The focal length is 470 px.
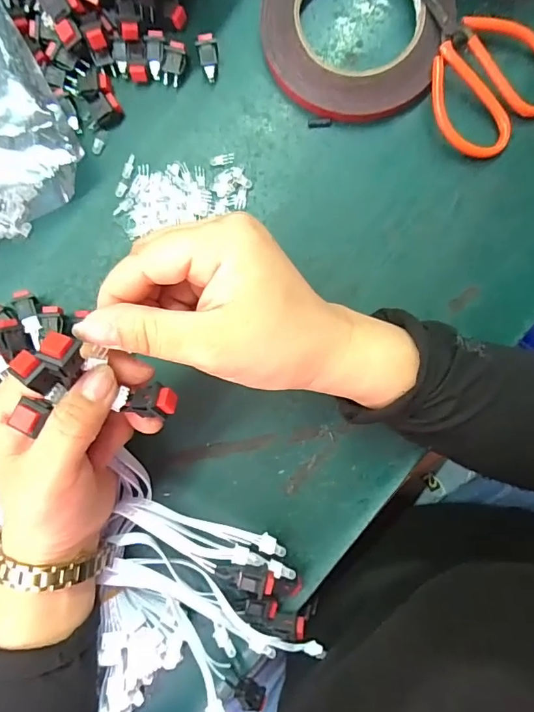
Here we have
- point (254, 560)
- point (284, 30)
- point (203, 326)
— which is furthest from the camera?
point (284, 30)

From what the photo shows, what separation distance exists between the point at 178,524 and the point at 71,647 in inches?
3.05

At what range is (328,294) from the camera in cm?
30.6

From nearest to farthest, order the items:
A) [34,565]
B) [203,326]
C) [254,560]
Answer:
[203,326], [34,565], [254,560]

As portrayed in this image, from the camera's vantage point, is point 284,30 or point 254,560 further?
point 284,30

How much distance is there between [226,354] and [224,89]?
21.2cm

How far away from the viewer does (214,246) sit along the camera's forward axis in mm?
186

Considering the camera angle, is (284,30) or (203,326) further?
(284,30)

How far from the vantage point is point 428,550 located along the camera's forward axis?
363 millimetres

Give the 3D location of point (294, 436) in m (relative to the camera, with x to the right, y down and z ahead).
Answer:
(0.018, 0.052, 0.305)

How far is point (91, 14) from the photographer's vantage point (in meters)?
0.289

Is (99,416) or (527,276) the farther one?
(527,276)

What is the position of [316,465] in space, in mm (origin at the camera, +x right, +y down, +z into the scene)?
(32, 71, 304)

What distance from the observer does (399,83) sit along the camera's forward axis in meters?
0.299

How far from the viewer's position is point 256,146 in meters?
0.308

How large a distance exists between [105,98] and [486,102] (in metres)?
0.244

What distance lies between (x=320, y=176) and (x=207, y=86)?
0.313 feet

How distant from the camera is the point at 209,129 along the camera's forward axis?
310 mm

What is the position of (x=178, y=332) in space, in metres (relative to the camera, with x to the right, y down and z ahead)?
(-0.036, -0.009, 0.192)

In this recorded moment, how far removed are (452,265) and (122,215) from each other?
8.56 inches

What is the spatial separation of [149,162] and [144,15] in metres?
0.085

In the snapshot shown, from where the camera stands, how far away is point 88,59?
0.984ft

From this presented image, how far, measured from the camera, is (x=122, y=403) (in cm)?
21.8
